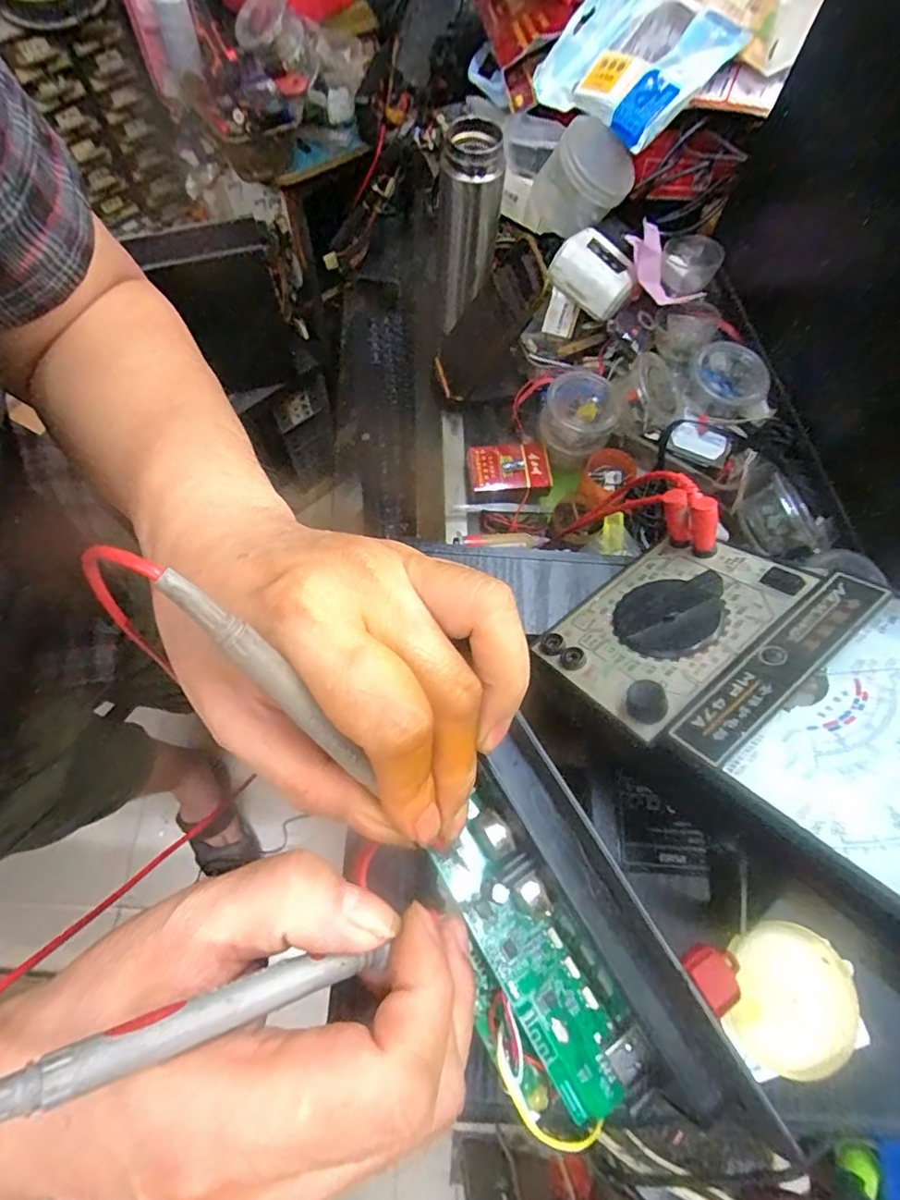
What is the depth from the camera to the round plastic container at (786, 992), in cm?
24.0
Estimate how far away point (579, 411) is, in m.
0.568
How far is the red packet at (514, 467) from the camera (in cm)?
60.3
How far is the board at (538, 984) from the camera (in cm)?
19.1
